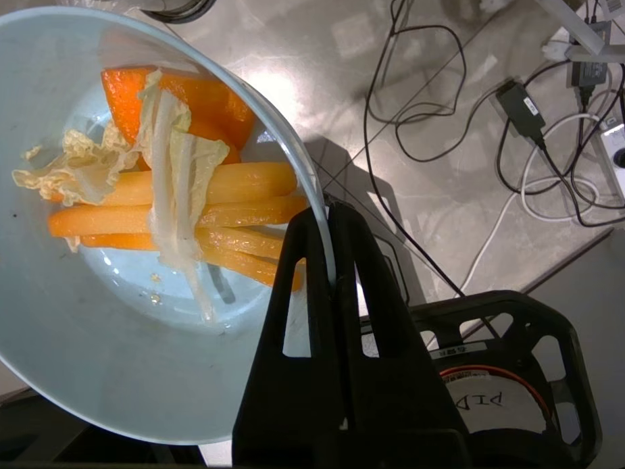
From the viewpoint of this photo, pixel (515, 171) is 994mm away.
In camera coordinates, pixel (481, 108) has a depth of 946mm.
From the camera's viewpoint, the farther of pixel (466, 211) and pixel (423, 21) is pixel (466, 211).
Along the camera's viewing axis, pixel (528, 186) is 1004mm out.
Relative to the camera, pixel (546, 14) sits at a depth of 870mm.
